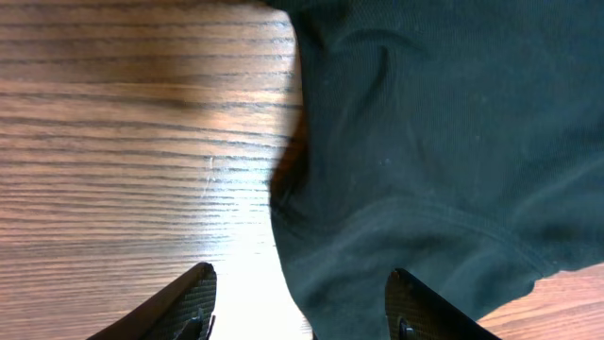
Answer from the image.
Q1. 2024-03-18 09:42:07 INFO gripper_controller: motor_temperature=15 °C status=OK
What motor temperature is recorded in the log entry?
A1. 15 °C

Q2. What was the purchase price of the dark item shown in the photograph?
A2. The purchase price cannot be determined from the photograph.

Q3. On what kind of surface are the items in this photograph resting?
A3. They are resting on a brown surface with a visible wood grain.

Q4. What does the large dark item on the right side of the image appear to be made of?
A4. Soft fabric

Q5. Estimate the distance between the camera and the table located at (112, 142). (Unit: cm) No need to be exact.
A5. 12 cm.

